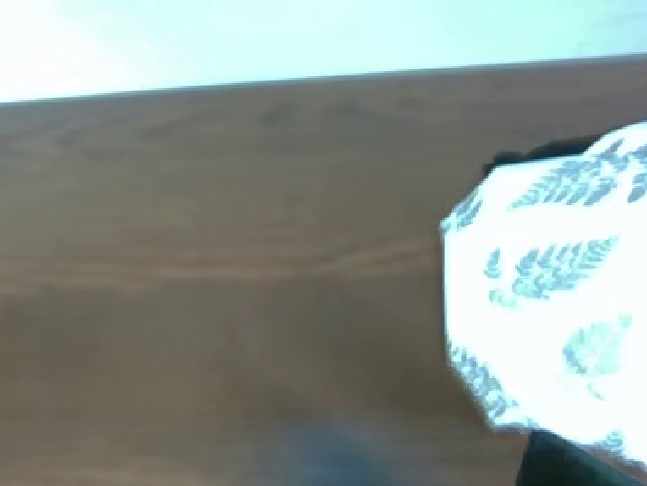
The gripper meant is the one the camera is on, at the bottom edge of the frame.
- L/R of the fern-print cloth at (619, 246) w.r.t. gripper: Right
- jaw tips to the fern-print cloth at (619, 246) forward along the tool axis: 24.9 centimetres
